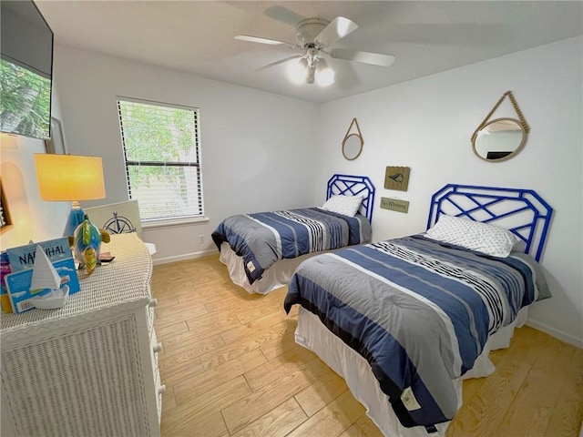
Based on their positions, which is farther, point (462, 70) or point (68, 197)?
point (462, 70)

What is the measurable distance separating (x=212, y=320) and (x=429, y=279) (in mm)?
1800

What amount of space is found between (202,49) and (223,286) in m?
2.43

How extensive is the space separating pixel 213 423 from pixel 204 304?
1.17 meters

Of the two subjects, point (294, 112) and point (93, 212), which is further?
point (294, 112)

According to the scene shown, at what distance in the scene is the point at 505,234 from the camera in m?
2.09

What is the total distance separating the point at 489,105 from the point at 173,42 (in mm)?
3026

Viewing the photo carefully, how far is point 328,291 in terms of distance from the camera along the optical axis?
157 cm

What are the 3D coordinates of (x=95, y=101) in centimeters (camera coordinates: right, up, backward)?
(-210, 125, -250)

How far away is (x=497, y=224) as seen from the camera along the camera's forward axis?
2.31m

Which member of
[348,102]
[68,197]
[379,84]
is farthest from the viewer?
[348,102]

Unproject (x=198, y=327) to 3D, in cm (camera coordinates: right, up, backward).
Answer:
(-81, -94, -202)

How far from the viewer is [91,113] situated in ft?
8.21

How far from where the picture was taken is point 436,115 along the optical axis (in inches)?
105

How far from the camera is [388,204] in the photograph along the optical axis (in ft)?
10.6

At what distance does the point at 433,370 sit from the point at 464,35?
2.39 metres

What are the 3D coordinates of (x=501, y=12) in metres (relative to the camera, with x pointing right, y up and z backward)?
(1.39, 1.37, -1.55)

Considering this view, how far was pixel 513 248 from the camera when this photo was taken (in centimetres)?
214

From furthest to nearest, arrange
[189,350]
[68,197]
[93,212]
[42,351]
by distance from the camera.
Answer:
1. [93,212]
2. [189,350]
3. [68,197]
4. [42,351]

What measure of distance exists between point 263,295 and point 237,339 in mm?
665

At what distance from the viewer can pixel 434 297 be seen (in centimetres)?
135

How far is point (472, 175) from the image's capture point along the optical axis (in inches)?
96.2

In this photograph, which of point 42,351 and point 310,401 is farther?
point 310,401
